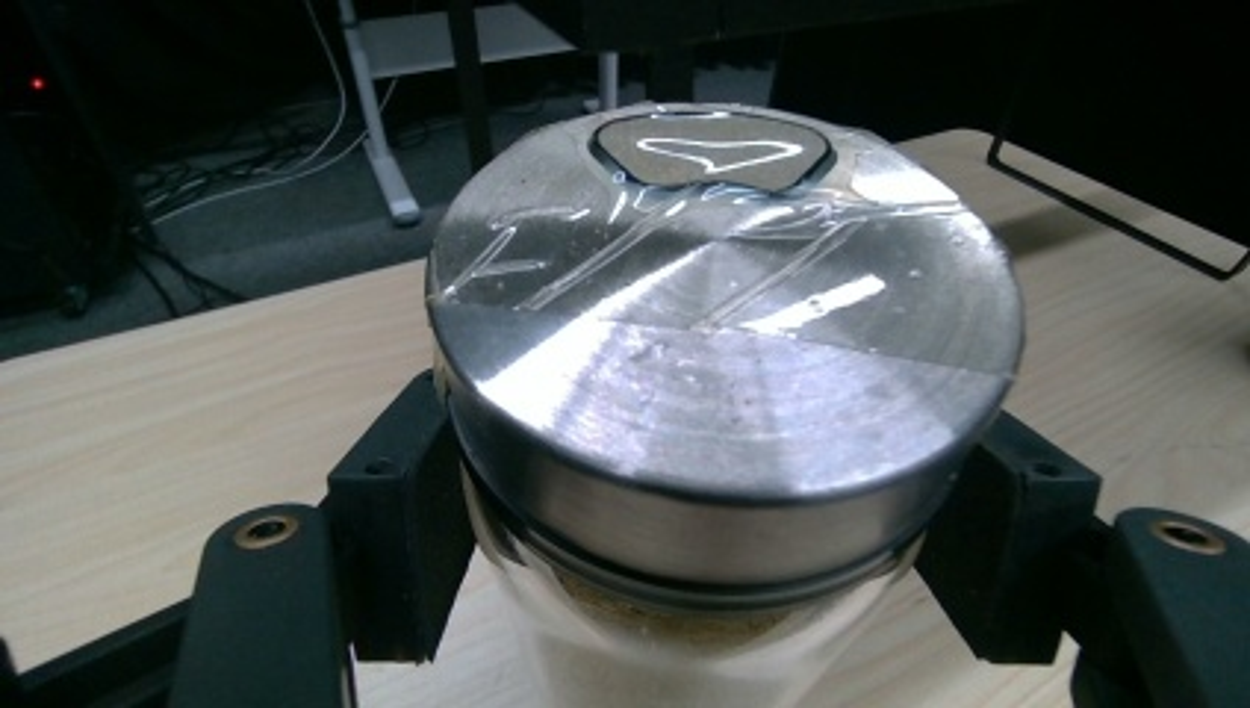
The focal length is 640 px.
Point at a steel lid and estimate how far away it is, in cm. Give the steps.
Position in the image: (723, 302)
Endpoints: (440, 352), (1018, 352)
Apparent size = 1018 − 440 = 578 px
Real size ≈ 5.7 cm
Depth = focal length × real size / apparent size = 640 × 5.7 / 578 = 6.3 cm
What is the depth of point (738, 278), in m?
0.067
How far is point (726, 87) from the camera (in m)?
2.353
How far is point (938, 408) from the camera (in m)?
0.058
